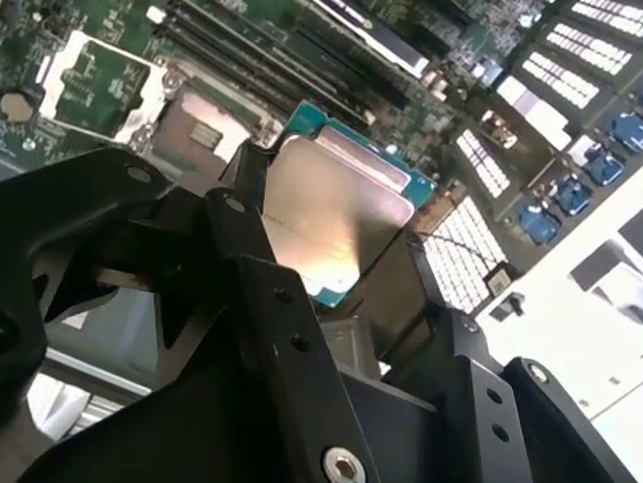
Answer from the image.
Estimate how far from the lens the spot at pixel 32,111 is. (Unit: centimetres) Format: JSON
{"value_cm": 34.8}

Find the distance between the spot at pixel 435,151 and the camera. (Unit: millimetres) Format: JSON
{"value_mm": 378}

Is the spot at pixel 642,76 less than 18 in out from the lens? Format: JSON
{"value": true}

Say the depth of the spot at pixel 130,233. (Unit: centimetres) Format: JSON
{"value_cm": 9.7}

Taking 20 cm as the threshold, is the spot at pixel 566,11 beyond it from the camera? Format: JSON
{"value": true}

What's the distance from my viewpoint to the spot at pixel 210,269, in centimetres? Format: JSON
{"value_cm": 9.5}

